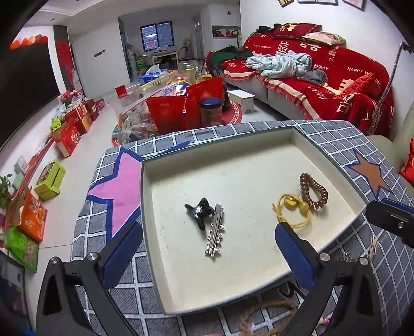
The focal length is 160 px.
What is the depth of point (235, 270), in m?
0.15
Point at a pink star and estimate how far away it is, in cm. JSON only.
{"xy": [116, 186], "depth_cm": 24.6}
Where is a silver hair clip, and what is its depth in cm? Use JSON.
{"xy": [216, 230], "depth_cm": 17.9}
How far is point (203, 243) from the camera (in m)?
0.17
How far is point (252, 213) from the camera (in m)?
0.19
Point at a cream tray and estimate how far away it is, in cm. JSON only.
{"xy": [259, 160], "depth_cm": 26.1}
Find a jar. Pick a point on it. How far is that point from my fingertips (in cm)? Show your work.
Where the fingertips would meet: pixel (208, 218), depth ≈ 13.1 cm
Jar: pixel (211, 111), depth ≈ 60.6 cm
Forward = object depth − fingertip depth = 60.6 − 13.1 = 47.5 cm
Right of the fingertips ≈ 1.0 cm
Down from the fingertips ≈ -29.9 cm
Straight-line distance = √(forward² + right² + down²) = √(47.5² + 1.0² + (-29.9)²) = 56.1 cm
